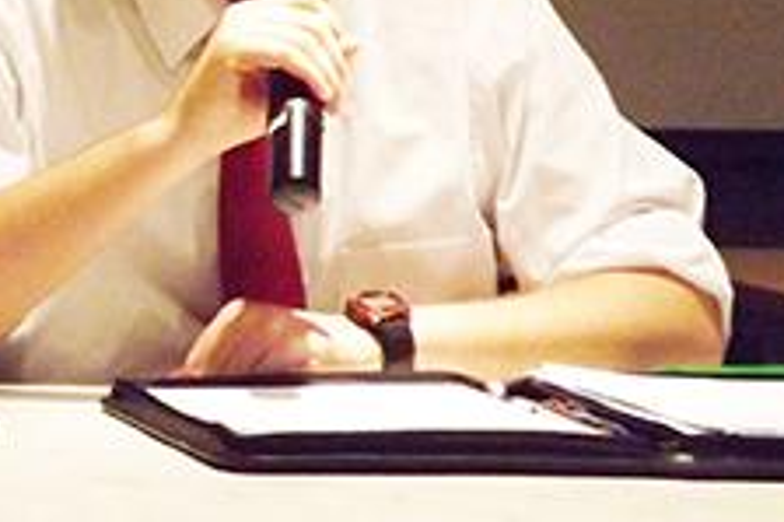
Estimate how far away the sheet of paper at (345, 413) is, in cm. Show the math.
Edges: (142, 387), (606, 433)
Actual size ≈ 33.1 cm
Size in pixels = √((606 − 142)² + (433 − 387)²) = 466 px
Focal length ≈ 4560 px
Distance from the camera = focal length × actual size / size in pixels = 4560 × 33.1 / 466 = 323.9 cm
